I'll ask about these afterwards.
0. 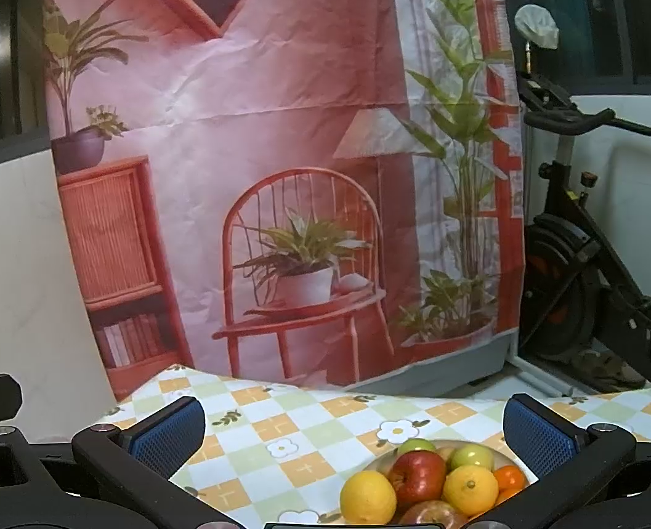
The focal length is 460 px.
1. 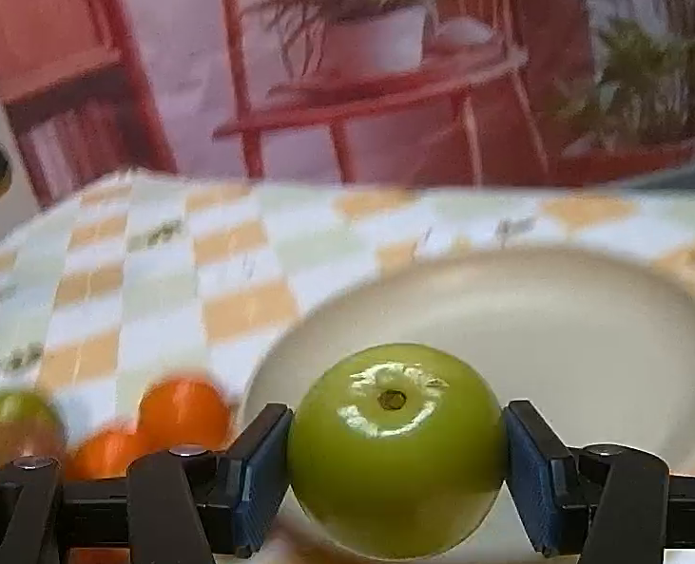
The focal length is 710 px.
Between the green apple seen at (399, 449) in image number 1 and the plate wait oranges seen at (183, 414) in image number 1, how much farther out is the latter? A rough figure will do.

17 cm

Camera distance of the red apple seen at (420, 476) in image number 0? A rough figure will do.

41 cm

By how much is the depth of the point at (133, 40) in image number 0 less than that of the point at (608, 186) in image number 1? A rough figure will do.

26 cm

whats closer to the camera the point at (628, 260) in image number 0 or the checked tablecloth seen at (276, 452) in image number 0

The checked tablecloth seen at (276, 452) in image number 0

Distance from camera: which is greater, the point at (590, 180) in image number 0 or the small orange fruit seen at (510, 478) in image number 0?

The point at (590, 180) in image number 0

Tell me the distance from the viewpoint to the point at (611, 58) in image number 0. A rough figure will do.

135 cm

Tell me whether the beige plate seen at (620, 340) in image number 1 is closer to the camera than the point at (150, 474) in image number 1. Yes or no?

No

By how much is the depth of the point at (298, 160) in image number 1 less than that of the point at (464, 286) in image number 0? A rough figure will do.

31 cm

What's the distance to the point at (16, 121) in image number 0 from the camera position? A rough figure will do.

113 cm

